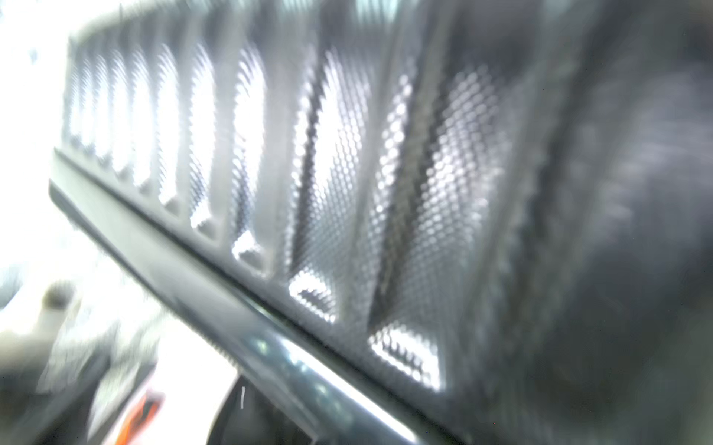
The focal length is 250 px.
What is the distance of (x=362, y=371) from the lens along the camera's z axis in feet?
0.298

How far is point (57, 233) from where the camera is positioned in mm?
389

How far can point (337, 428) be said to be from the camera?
64 mm

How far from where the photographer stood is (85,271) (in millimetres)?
427

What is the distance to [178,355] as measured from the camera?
0.468m

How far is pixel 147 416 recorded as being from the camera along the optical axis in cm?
39.8
